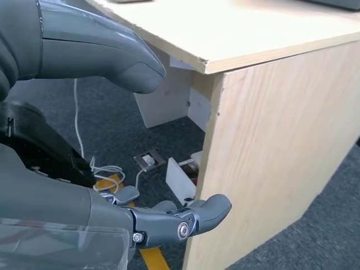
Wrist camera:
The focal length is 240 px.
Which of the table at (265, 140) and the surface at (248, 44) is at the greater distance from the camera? table at (265, 140)
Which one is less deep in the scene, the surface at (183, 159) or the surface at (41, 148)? surface at (41, 148)
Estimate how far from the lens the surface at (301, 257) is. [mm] 883
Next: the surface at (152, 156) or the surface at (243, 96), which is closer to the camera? surface at (243, 96)
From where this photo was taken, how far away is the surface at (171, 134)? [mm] 1349
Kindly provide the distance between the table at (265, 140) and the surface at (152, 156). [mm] 831
